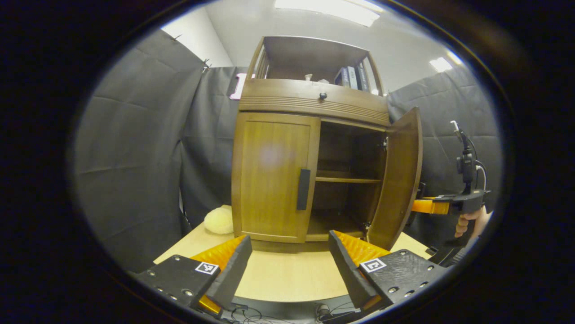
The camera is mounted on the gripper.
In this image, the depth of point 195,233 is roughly 56.3 cm.
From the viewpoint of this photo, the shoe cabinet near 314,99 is 42.9 cm away.
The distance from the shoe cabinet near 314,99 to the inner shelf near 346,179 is 33.2 cm.
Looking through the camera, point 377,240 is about 38.1 cm away.
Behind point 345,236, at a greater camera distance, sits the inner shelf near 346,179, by 34.8 cm.
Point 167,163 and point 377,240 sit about 117.1 cm from each other.
